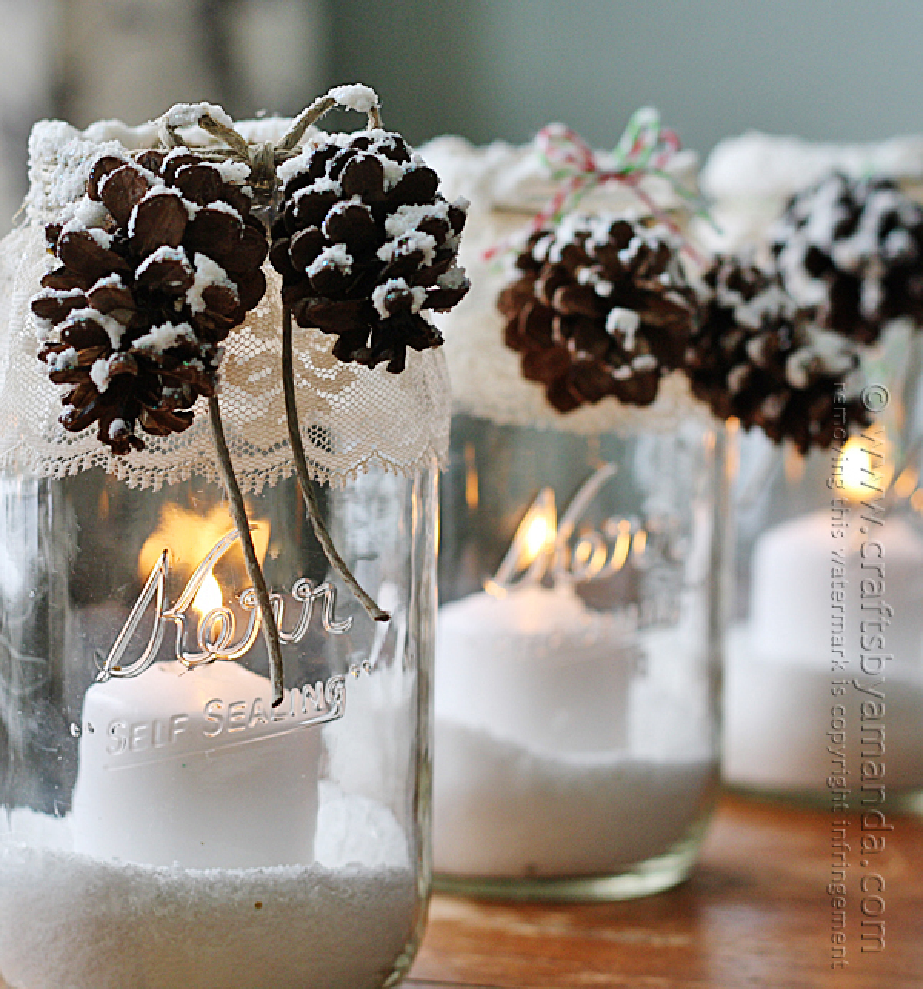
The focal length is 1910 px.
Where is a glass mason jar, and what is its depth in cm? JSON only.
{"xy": [569, 579], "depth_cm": 49.0}
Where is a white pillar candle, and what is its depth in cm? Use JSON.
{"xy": [196, 769], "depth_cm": 37.2}
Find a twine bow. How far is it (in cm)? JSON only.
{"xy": [268, 186], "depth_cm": 36.7}
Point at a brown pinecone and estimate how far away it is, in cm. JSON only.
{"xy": [146, 291], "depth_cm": 34.1}
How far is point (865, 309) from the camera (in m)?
0.564
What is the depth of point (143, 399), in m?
0.345
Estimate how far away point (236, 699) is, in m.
0.374
